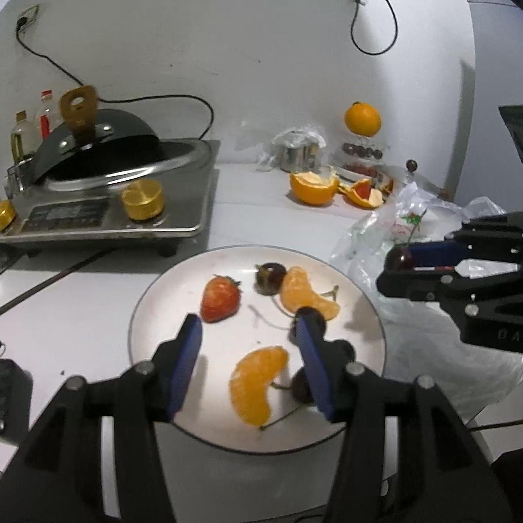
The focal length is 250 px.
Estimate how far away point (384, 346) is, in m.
0.146
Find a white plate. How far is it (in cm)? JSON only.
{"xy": [208, 261], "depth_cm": 22.9}
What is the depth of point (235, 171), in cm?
58.4
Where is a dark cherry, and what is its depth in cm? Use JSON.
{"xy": [400, 258], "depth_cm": 13.7}
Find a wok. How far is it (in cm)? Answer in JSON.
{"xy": [122, 159], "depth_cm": 30.1}
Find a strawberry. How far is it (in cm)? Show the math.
Pixel: (220, 298)
Edge pixels: (220, 275), (220, 320)
Size in the image = 320 − 275 = 45 px
True size ≈ 3.6 cm
Distance = focal length × true size / size in the image = 250 × 3.6 / 45 = 20.0 cm
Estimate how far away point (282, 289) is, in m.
0.209
